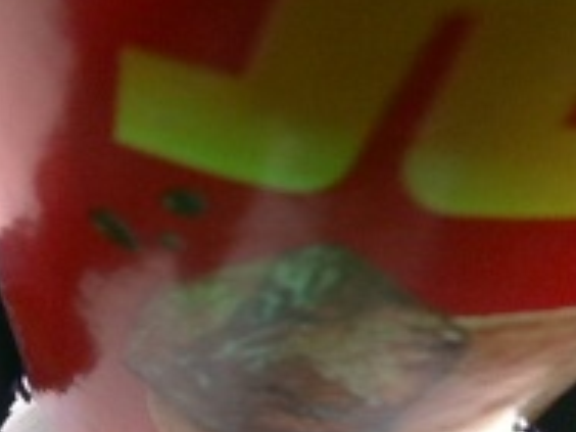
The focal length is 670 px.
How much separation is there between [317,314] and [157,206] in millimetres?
13

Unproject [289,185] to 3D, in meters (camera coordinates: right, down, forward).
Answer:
(0.000, -0.002, 0.039)

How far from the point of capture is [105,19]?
0.033m

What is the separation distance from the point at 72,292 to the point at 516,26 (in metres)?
0.037

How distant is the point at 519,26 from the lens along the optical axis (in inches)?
1.27

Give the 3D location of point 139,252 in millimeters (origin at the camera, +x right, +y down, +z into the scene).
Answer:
(-10, 3, 45)

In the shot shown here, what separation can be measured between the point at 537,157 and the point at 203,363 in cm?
2.8

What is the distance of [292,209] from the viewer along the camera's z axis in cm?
4.0

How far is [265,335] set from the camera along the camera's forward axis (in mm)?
48

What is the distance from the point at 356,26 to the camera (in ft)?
0.105

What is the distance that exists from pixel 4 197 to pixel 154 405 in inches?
0.89

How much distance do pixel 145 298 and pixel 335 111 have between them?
0.071 ft

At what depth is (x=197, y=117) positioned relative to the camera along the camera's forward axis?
0.036 meters

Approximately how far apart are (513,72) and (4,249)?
42 millimetres

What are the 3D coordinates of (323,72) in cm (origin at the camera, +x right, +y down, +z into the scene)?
(0.2, -0.7, 3.4)

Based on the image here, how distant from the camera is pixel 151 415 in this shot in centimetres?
5.9

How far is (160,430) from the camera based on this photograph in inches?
2.37

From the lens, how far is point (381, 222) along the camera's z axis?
0.040 m
